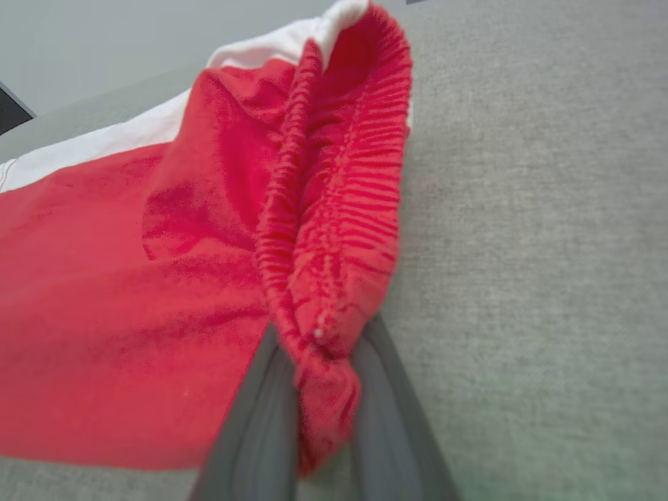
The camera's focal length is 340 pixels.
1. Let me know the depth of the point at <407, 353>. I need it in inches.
3.5 inches from the camera.
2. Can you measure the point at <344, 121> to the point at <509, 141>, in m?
About 0.062 meters apart.
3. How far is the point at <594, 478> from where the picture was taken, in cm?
Somewhere near 6.5 centimeters.
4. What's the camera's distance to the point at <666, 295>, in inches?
The point at <666, 295> sits about 3.1 inches away.
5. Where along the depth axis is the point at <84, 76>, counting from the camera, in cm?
That's 70.7 centimeters.
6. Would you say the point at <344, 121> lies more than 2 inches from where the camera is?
Yes.
